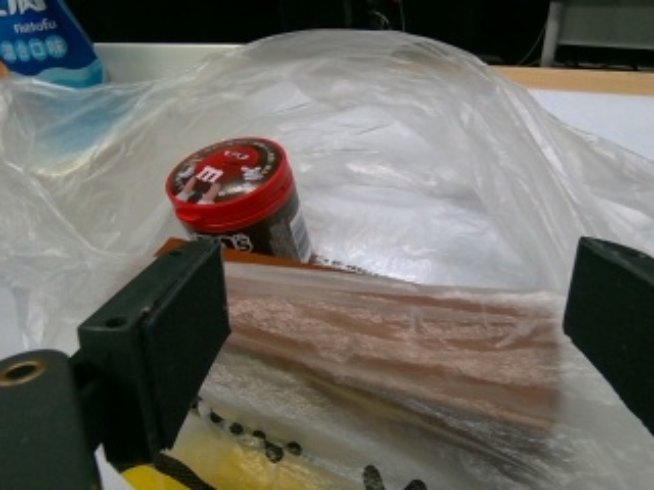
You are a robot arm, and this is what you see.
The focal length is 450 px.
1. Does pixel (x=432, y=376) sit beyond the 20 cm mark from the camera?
No.
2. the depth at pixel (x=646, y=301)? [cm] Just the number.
7.1
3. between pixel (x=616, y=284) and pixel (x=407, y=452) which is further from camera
pixel (x=407, y=452)
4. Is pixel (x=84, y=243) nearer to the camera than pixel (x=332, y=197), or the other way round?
pixel (x=84, y=243)
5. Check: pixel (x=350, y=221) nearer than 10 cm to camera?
No.
